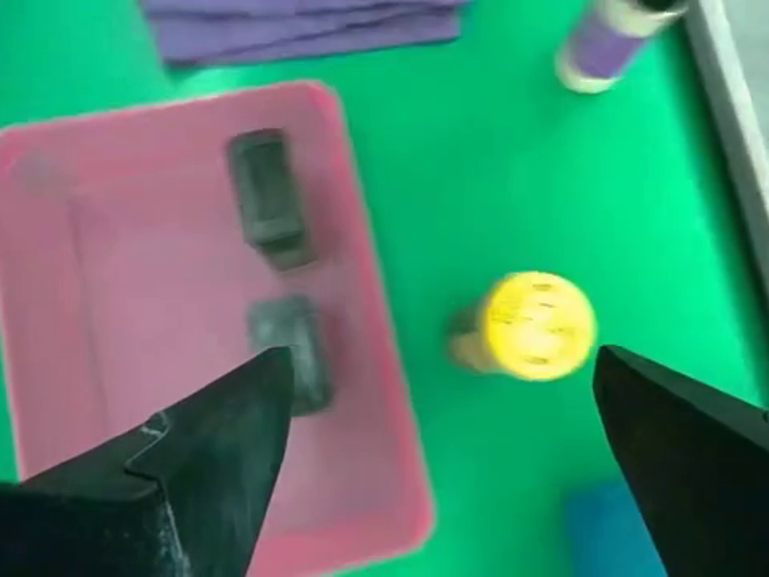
The yellow-capped jar: left or right of the hand? Answer: right
